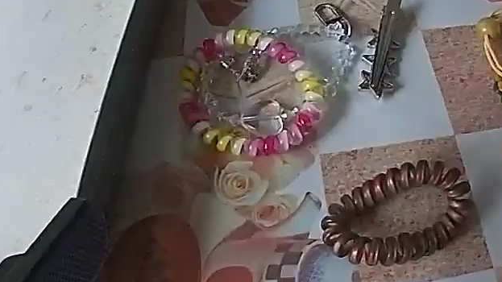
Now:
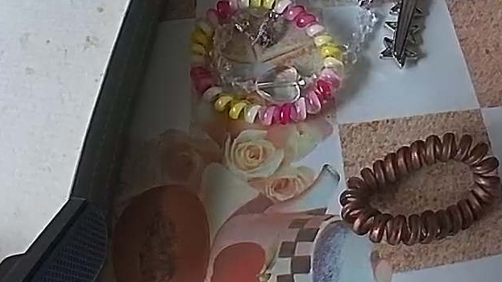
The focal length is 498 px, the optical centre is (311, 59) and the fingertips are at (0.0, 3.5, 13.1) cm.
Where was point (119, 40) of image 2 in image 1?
[113, 76]
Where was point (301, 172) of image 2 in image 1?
[285, 199]
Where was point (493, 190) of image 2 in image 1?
[467, 212]
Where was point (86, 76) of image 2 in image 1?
[81, 112]
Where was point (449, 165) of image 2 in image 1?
[424, 189]
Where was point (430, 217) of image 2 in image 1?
[406, 238]
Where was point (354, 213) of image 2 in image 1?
[334, 237]
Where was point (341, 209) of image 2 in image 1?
[322, 234]
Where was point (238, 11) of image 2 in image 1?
[223, 49]
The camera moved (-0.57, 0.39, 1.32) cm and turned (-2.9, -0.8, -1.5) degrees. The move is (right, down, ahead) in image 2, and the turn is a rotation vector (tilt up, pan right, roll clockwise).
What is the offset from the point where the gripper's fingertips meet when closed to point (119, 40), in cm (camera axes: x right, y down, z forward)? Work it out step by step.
Match in image 1: (113, 76)
Lens distortion: too large to triangulate
Depth: about 19.1 cm
Right of the camera: about -7.8 cm
Down from the camera: about -0.8 cm
Offset = (right, down, depth) - fingertips = (-7.8, -0.8, 19.1) - (0.0, 3.5, 13.1) = (-7.8, -4.3, 6.0) cm
Between the fingers? no
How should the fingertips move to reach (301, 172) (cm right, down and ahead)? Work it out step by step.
Match in image 1: (285, 199)
Lens distortion: too large to triangulate
Depth: about 19.6 cm
Right of the camera = (x - centre x) * depth / focal length = (301 - 311) * 19.6 / 498 = -0.4 cm
Down from the camera = (y - centre y) * depth / focal length = (172 - 59) * 19.6 / 498 = 4.4 cm
Offset = (right, down, depth) - fingertips = (-0.4, 4.4, 19.6) - (0.0, 3.5, 13.1) = (-0.4, 0.9, 6.5) cm
Between the fingers? no
